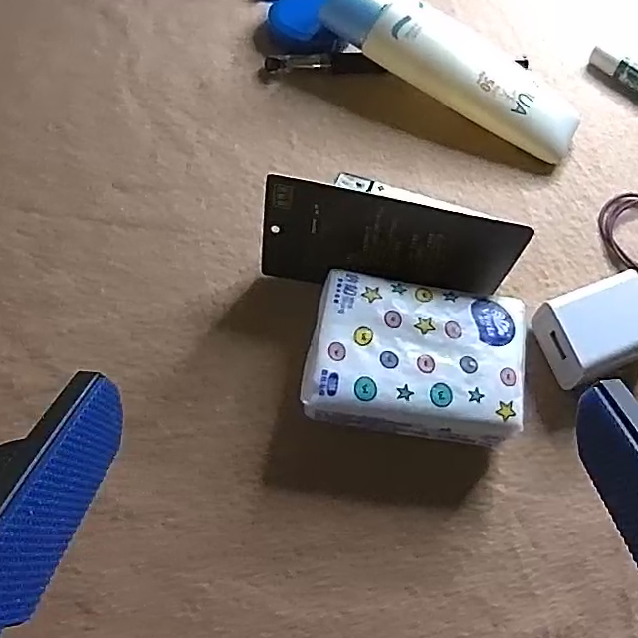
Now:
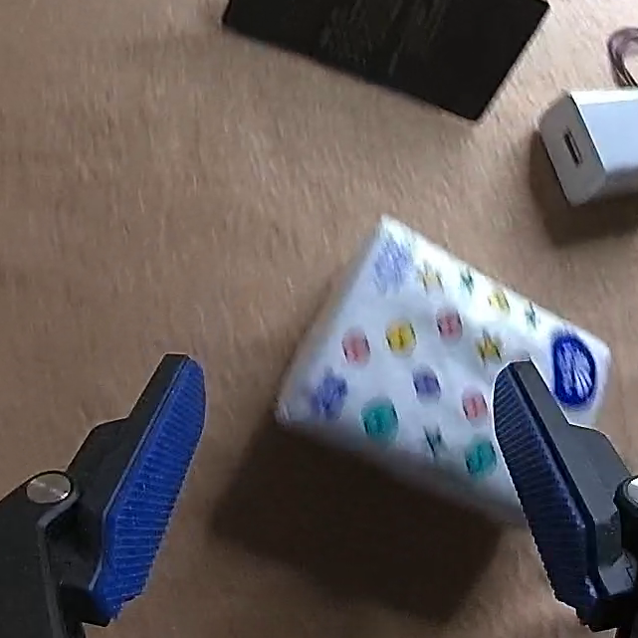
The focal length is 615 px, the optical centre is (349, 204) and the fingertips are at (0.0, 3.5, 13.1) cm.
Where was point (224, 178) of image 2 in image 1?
[270, 423]
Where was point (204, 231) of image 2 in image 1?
[261, 466]
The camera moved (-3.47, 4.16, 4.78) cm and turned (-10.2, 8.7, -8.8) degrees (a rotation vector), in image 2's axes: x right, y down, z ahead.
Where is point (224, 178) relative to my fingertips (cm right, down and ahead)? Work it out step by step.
Same point in image 1: (270, 423)
Lens distortion: too large to triangulate
Depth by eye ≈ 16.9 cm
Right of the camera = (x - centre x) × depth / focal length = (224 - 349) × 16.9 / 615 = -3.4 cm
Down from the camera = (y - centre y) × depth / focal length = (178 - 204) × 16.9 / 615 = -0.7 cm
Offset = (right, down, depth) - fingertips = (-3.4, -0.7, 16.9) - (0.0, 3.5, 13.1) = (-3.4, -4.2, 3.8) cm
Would closing now pinch that exact spot? no
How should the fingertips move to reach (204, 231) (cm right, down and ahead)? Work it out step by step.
Same point in image 1: (261, 466)
Lens distortion: too large to triangulate
Depth by eye ≈ 16.1 cm
Right of the camera = (x - centre x) × depth / focal length = (204 - 349) × 16.1 / 615 = -3.8 cm
Down from the camera = (y - centre y) × depth / focal length = (231 - 204) × 16.1 / 615 = 0.7 cm
Offset = (right, down, depth) - fingertips = (-3.8, 0.7, 16.1) - (0.0, 3.5, 13.1) = (-3.8, -2.8, 3.0) cm
Would closing now pinch that exact spot? no
